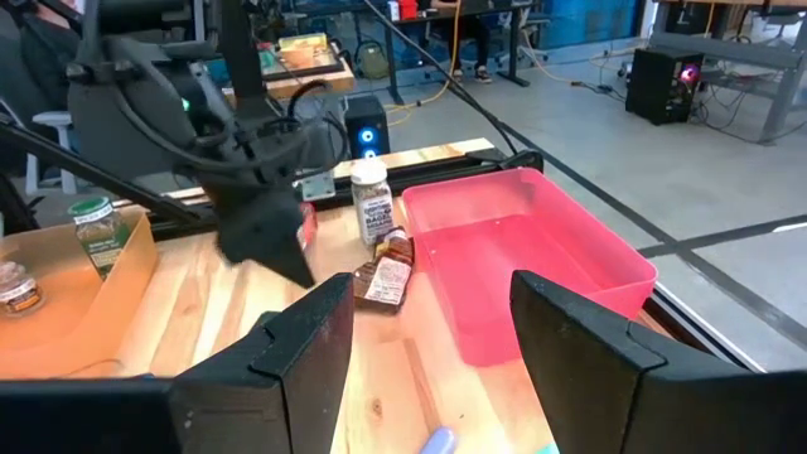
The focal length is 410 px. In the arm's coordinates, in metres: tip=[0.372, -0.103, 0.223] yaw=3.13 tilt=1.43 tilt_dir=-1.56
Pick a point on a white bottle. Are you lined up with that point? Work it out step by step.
White bottle: pixel (370, 199)
Going straight down, the gripper lands: below the picture
Error right in the picture ≈ -0.072 m
Error up in the picture ≈ 0.385 m
Picture right, in the arm's axes = (cos(yaw), sin(yaw)) = (cos(3.13), sin(3.13)) = (-1.000, 0.012)
Picture up, in the arm's axes = (-sin(yaw), cos(yaw)) = (-0.012, -1.000)
Move = error right * picture right + error up * picture up = -0.072 * (-1.000, 0.012) + 0.385 * (-0.012, -1.000) = (0.067, -0.386) m
Goal = tip + move = (0.372, -0.103) + (0.067, -0.386) = (0.439, -0.489) m
Length of the move = sqrt(0.067^2 + (-0.386)^2) = 0.392 m
Lined up (within 0.02 m)? 0.392 >= 0.02, so no
